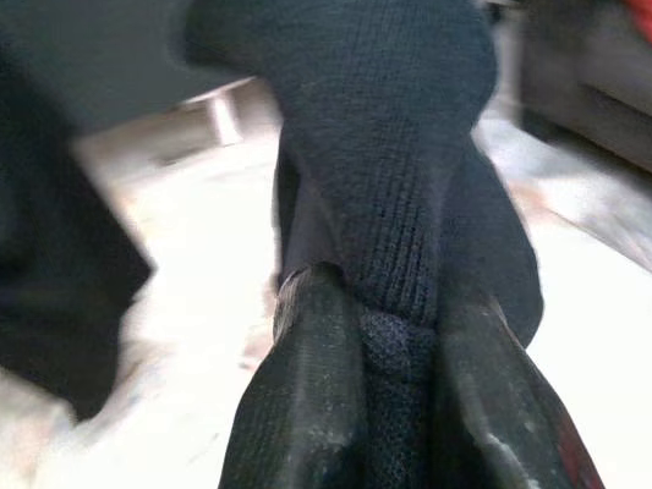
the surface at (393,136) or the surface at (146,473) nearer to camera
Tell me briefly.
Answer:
Closer: the surface at (393,136)
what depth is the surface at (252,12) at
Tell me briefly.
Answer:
Roughly 0.087 m from the viewpoint.
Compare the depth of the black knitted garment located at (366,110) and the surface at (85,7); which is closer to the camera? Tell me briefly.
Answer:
Should be the black knitted garment located at (366,110).
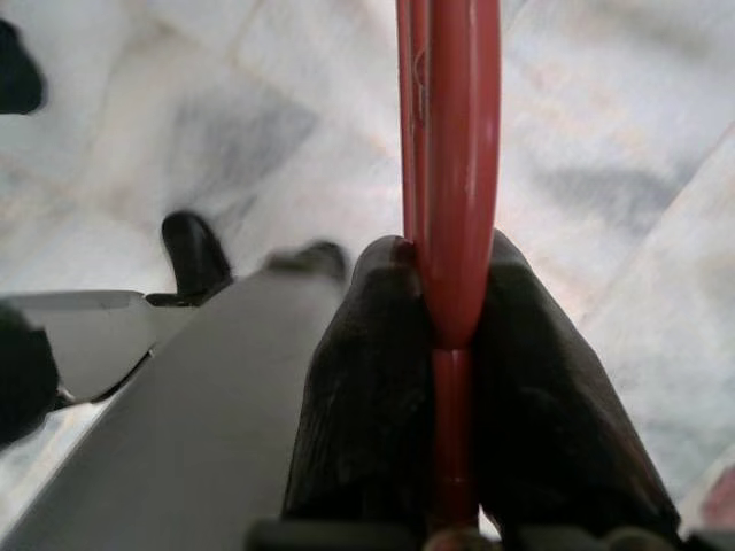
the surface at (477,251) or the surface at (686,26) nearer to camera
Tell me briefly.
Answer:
Closer: the surface at (477,251)
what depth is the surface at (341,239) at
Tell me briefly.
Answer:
Roughly 0.617 m from the viewpoint.
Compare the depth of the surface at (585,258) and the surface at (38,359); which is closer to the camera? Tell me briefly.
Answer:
Should be the surface at (38,359).
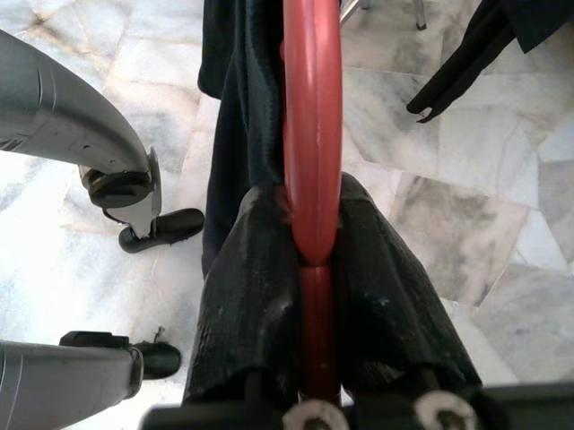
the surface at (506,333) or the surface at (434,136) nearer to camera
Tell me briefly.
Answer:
Closer: the surface at (506,333)
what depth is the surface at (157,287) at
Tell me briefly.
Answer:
Roughly 0.805 m from the viewpoint.
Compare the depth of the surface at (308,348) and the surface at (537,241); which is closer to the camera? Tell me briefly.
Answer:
Should be the surface at (308,348).
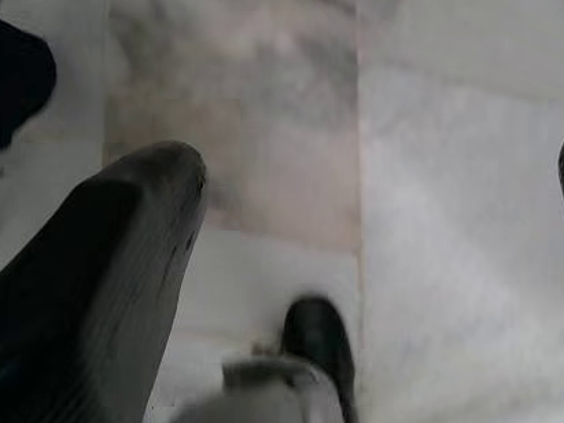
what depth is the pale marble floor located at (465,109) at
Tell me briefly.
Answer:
Roughly 0.628 m from the viewpoint.
